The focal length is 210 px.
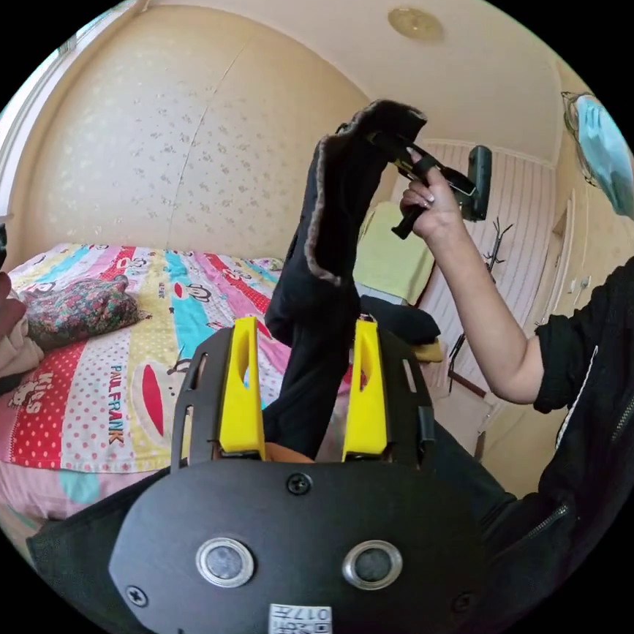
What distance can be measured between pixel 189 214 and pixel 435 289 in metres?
3.047

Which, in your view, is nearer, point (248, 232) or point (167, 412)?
point (167, 412)

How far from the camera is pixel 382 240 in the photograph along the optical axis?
101.16 inches

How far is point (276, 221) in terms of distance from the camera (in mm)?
2100

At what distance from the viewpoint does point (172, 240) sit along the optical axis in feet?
5.047

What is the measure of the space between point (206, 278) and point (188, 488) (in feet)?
4.434

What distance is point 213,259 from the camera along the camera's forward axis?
1.675 meters

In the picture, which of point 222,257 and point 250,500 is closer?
point 250,500

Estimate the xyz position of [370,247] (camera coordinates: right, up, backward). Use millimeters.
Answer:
(723, 941, -2675)

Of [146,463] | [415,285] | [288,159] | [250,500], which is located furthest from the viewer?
[415,285]

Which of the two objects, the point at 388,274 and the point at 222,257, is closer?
the point at 222,257

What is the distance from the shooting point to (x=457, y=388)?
9.477 ft

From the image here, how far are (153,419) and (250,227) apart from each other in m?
2.045

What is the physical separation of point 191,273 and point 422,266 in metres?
2.376

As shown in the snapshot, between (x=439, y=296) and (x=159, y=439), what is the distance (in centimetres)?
310.8

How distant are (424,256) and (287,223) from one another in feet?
5.385

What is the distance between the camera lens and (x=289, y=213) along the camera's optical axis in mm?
2150

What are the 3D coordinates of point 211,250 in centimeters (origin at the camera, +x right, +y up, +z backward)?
(-102.4, 66.1, -181.7)

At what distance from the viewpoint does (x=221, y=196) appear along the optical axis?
163.8 cm

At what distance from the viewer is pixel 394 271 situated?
2.419 meters

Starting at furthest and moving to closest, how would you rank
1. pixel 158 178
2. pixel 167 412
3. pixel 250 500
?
pixel 158 178
pixel 167 412
pixel 250 500

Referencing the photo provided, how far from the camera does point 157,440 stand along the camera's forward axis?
0.854 feet

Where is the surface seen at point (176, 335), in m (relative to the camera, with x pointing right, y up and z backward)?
(-0.446, -0.054, -0.566)
